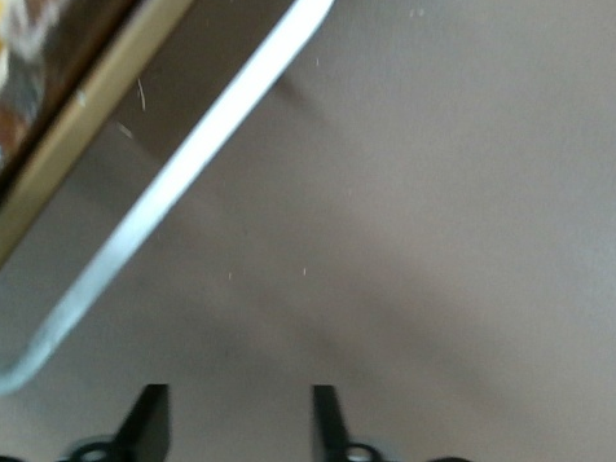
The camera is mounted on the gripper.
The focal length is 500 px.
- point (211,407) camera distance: 31.9 centimetres
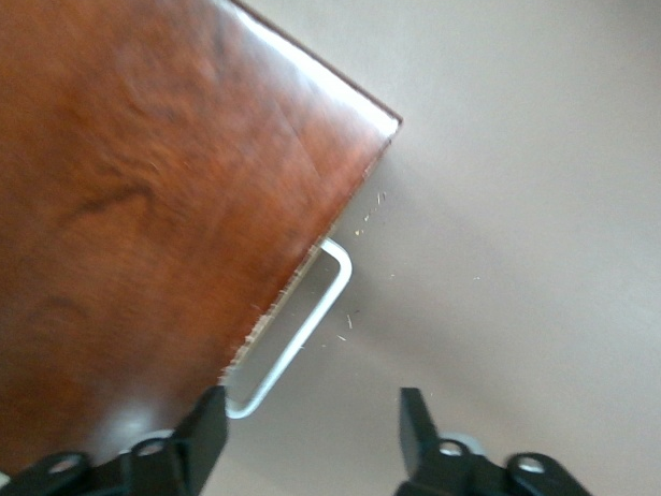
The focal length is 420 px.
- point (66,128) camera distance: 23.7 centimetres
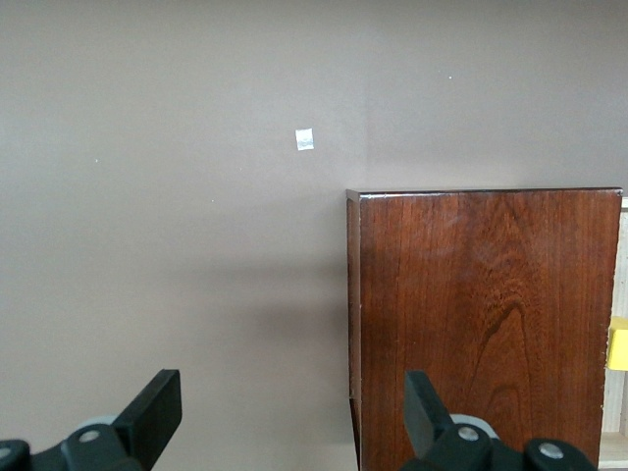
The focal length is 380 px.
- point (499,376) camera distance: 39.4 centimetres
